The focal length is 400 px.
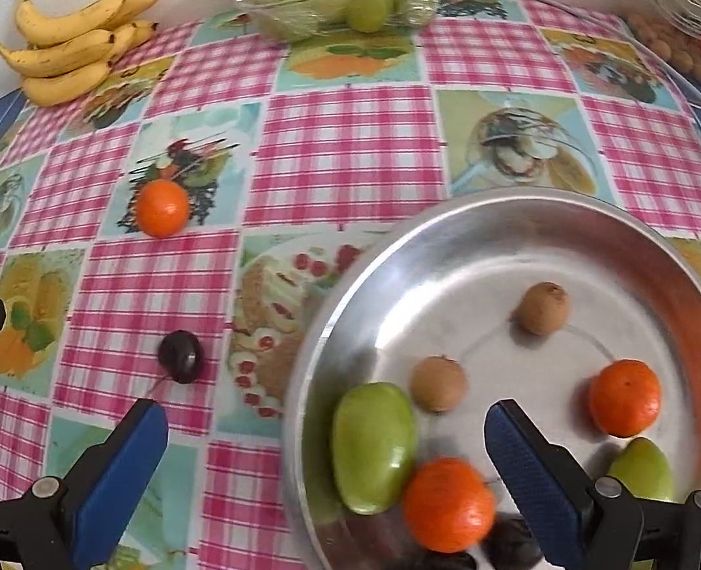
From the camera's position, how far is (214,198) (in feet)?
0.82

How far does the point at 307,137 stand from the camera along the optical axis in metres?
0.26

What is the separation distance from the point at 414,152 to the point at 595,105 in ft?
0.54

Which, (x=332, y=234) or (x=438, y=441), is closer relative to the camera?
(x=438, y=441)

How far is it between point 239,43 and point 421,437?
0.39 m

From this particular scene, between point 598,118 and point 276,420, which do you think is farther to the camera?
point 598,118

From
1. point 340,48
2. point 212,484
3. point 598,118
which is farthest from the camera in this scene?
point 340,48

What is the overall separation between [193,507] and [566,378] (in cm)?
19.9

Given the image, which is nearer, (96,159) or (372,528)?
(372,528)

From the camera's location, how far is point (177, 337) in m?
0.19

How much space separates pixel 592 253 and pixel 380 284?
11.9 cm

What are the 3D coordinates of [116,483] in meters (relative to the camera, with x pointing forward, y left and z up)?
(0.070, 0.052, -0.045)

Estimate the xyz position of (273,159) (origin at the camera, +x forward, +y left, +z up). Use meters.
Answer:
(0.258, 0.051, 0.085)

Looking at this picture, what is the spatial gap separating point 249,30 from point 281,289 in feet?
1.02

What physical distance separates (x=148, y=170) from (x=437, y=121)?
0.22 m

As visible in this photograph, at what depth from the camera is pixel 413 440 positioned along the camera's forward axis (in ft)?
0.49

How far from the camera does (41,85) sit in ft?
1.11

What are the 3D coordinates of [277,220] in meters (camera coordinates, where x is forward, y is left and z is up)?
(0.235, 0.044, 0.039)

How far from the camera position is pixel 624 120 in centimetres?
24.2

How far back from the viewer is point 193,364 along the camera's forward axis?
7.39 inches

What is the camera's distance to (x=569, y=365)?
0.18 metres

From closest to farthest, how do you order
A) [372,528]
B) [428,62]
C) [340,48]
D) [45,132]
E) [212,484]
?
[372,528]
[212,484]
[428,62]
[340,48]
[45,132]

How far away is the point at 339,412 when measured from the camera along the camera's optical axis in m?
0.16
